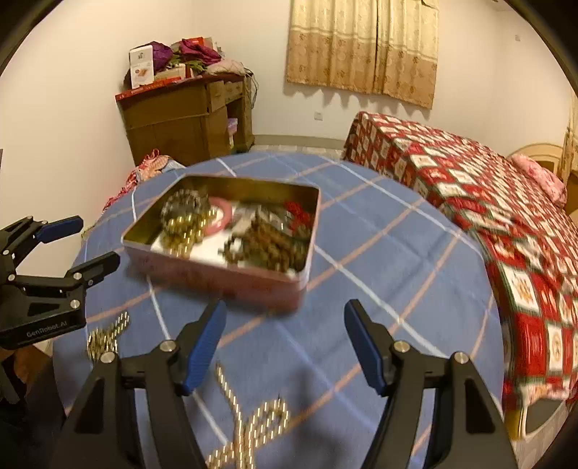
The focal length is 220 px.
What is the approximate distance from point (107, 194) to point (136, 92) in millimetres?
607

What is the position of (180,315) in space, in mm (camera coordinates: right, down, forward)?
(-96, 66, 187)

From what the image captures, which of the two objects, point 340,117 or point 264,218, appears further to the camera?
point 340,117

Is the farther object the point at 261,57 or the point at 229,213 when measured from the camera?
the point at 261,57

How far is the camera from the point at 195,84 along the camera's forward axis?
83.7 cm

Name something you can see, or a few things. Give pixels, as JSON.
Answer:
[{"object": "pink bangle", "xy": [226, 217]}]

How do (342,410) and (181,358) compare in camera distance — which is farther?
(342,410)

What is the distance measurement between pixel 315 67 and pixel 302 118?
57.5cm

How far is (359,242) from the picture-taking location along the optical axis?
0.857ft

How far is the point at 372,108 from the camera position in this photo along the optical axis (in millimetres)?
1792

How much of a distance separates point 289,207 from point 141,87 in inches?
49.42

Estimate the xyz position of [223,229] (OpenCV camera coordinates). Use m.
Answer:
(-0.074, -0.020, 0.273)

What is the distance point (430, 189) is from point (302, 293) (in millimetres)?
490

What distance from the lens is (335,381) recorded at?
0.147 m

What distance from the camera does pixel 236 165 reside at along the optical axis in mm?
395

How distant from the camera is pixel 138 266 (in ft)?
0.686

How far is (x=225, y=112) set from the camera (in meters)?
1.195

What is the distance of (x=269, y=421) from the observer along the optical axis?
12.1 cm
